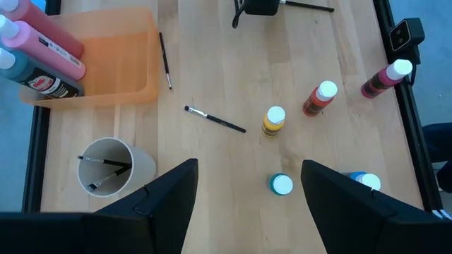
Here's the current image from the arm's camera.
Query: Looking down the gripper's axis, how far ahead of the tips is the grey bottle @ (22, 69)?
Result: 0.273m.
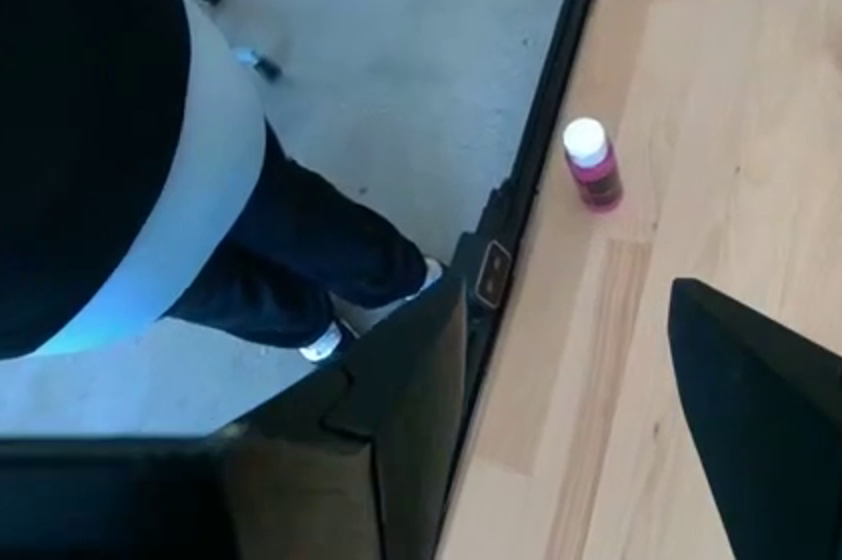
Query: Looking down the gripper's axis, how far ahead of the tips is the white cap?
Result: 0.314m.
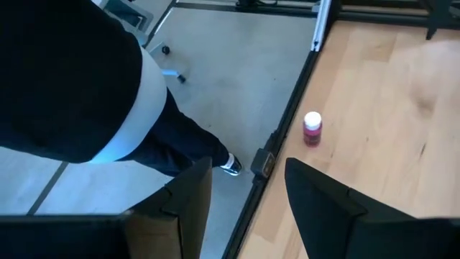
Query: Looking down the gripper's axis, how far ahead of the tips is the white cap?
Result: 0.282m.
